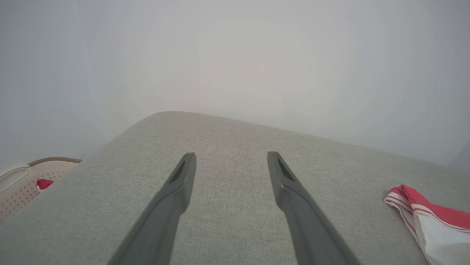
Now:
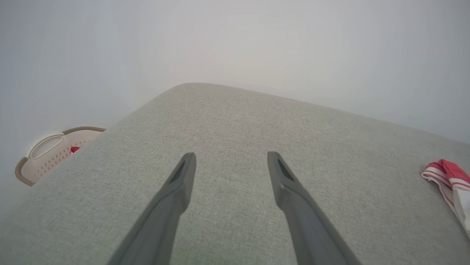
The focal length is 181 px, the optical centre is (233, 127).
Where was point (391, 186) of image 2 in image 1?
[356, 215]
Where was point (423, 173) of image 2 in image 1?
[385, 199]
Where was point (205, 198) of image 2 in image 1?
[174, 244]
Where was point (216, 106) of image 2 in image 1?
[190, 137]
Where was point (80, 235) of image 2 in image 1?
out of view
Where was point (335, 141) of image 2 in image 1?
[304, 171]
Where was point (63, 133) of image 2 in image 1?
[28, 165]
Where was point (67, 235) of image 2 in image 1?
out of view
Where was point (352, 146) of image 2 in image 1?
[319, 175]
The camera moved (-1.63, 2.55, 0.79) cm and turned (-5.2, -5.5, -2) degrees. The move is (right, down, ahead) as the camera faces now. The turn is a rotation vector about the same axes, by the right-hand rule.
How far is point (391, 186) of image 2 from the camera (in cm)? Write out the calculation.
Same point in image 1: (356, 215)
Lens distortion: too large to triangulate
Depth: about 20.5 cm
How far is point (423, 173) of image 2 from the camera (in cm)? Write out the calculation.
Same point in image 1: (385, 199)
Lens distortion: too large to triangulate
Depth: about 22.0 cm
